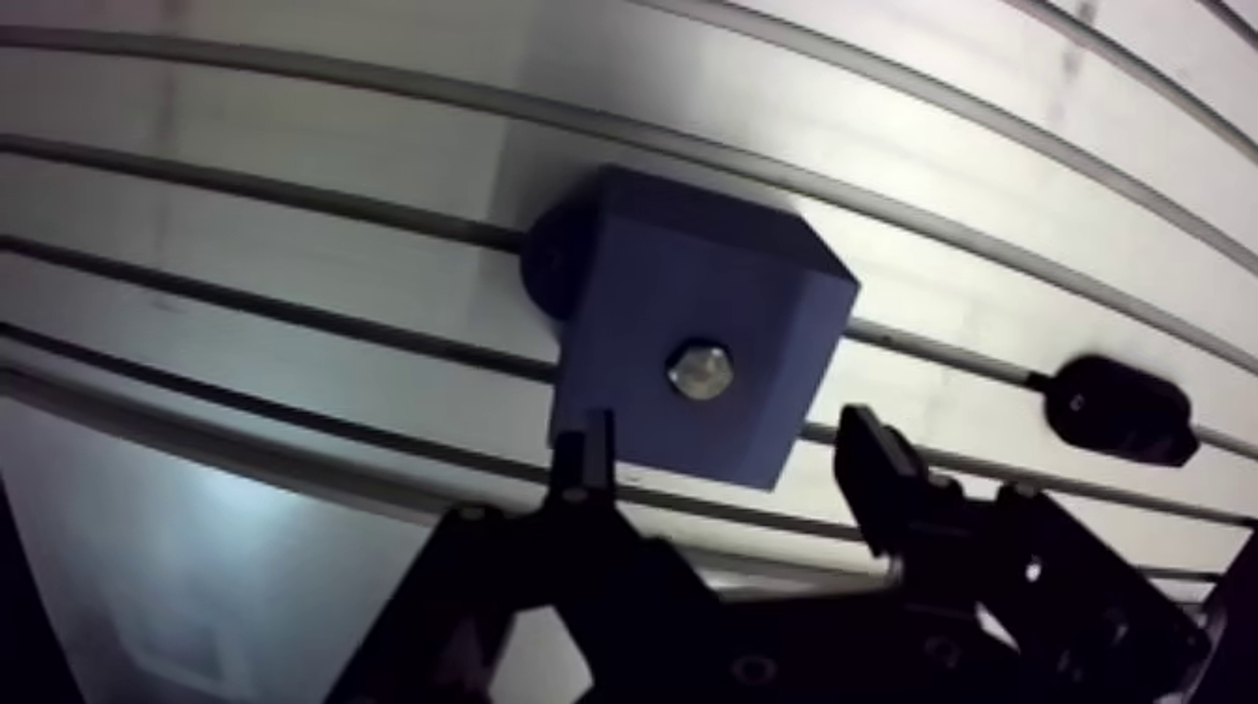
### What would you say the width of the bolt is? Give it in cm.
Approx. 1.7 centimeters

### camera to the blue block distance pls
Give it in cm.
Approx. 19.4 centimeters

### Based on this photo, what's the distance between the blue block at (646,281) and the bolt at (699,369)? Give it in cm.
Approx. 3.0 centimeters

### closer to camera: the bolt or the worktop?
The bolt

